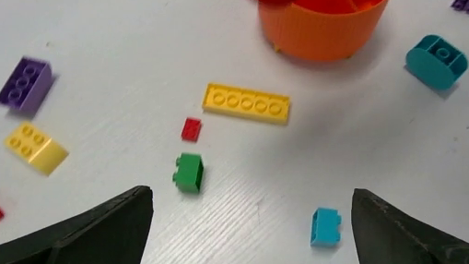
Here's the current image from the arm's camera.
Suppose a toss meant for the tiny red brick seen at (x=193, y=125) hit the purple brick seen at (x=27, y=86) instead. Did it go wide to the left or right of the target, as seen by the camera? left
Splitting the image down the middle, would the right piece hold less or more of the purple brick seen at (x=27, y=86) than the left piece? less
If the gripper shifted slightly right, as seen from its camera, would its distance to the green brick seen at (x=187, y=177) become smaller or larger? larger
